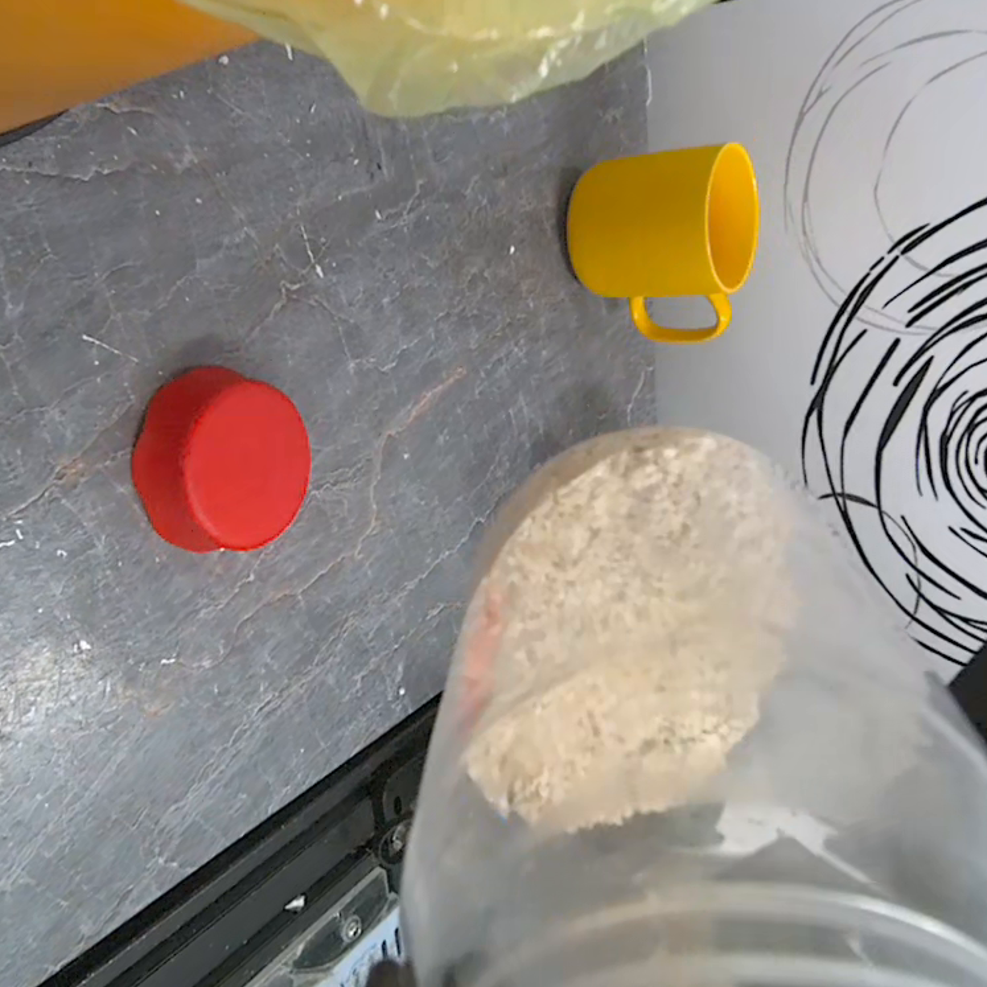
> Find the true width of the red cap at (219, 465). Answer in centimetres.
7.0 centimetres
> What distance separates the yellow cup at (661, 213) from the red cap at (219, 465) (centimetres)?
31.0 centimetres
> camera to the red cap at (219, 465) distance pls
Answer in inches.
13.5 inches
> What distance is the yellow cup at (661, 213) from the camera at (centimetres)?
51.6 centimetres
